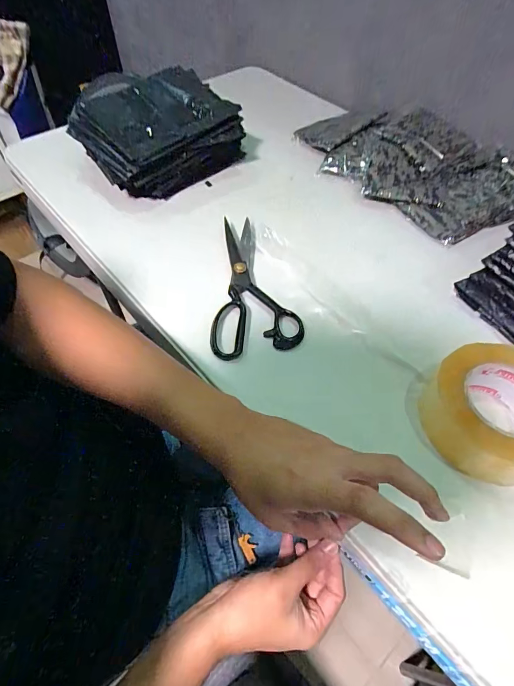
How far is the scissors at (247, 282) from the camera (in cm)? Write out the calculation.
Opposite edges: (223, 220), (305, 332)
Physical size across the view ≈ 17.6 cm
Size in the image = √((305 - 223)² + (332 - 220)²) = 139 px
Focal length ≈ 370 px
Distance from the camera = focal length · physical size / size in the image = 370 · 17.6 / 139 = 46.8 cm
